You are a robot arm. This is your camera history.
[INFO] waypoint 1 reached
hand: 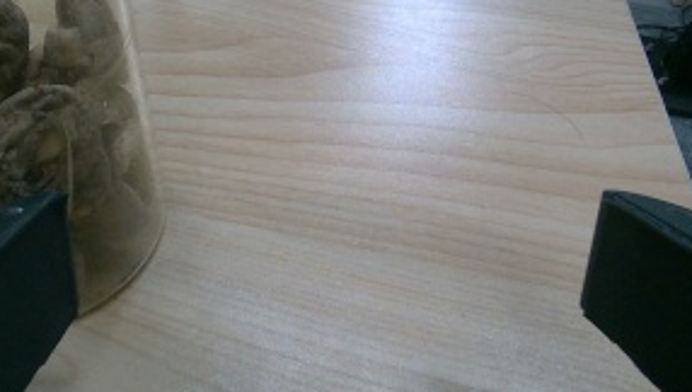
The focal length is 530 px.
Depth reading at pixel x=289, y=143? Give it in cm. 16.0
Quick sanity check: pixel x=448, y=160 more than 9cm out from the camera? Yes
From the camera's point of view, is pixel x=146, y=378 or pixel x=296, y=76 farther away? pixel x=296, y=76
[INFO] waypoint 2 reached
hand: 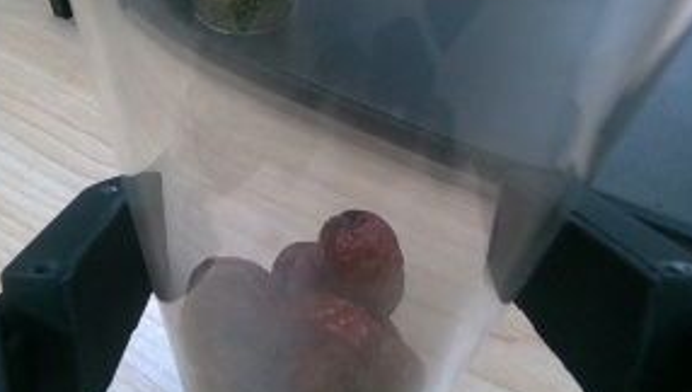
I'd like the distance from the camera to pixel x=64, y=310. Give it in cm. 6.4
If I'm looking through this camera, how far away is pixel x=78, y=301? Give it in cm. 6.6
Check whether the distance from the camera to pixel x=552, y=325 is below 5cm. No
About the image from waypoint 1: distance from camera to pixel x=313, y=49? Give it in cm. 19.1
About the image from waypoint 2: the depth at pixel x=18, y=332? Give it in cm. 6.3
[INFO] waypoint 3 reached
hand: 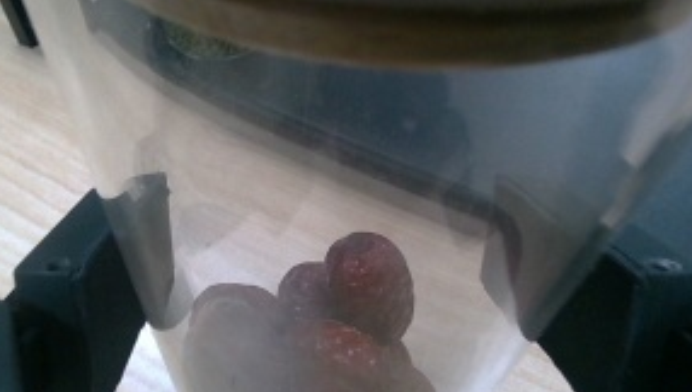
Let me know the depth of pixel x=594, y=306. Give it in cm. 8.0
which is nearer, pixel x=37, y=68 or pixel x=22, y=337 pixel x=22, y=337
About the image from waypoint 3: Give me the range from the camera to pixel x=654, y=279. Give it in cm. 7.1
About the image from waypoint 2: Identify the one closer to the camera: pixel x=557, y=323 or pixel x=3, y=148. pixel x=557, y=323
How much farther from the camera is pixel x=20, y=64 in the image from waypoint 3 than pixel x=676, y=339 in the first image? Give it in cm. 16.4
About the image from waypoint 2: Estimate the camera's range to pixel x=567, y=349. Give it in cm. 8.7
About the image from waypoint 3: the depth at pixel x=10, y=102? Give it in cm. 22.6
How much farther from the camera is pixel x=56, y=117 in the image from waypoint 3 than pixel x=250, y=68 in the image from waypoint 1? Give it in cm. 4.2
